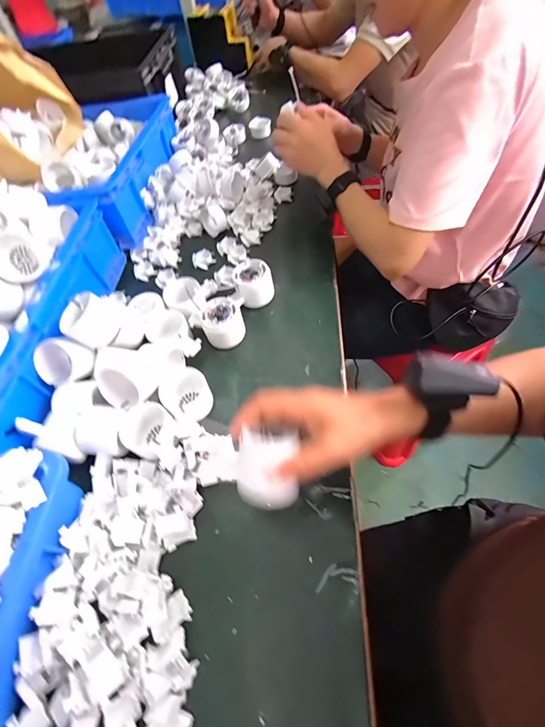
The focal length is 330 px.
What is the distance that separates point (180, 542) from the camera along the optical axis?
13.89 inches

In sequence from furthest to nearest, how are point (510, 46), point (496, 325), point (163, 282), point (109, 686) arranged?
point (496, 325) > point (163, 282) > point (510, 46) > point (109, 686)

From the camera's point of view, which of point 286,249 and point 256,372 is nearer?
point 256,372

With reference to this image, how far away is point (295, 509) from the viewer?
0.360 meters

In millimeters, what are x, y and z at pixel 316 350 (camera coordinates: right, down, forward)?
(62, -18, 473)

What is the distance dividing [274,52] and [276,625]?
1.338 m

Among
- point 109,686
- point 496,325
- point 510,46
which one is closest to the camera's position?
point 109,686

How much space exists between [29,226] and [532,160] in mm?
730

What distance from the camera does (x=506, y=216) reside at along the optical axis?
0.533 meters

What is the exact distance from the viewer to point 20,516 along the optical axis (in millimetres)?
308

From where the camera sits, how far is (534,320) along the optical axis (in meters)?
1.424

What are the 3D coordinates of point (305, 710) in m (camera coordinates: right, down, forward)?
(0.028, 0.290, 0.279)

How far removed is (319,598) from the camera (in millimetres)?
320

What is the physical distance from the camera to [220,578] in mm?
336

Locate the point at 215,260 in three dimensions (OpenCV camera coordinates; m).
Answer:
(-0.105, -0.189, 0.611)

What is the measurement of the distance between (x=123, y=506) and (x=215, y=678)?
180mm

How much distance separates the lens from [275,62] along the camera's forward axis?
0.997 metres

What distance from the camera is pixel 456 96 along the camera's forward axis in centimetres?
40.1

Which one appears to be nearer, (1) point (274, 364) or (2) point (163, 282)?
(1) point (274, 364)

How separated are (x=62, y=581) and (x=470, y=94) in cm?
68.9

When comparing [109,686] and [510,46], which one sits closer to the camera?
[109,686]

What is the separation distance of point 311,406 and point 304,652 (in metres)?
0.224

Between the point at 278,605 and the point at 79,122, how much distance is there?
0.975 metres
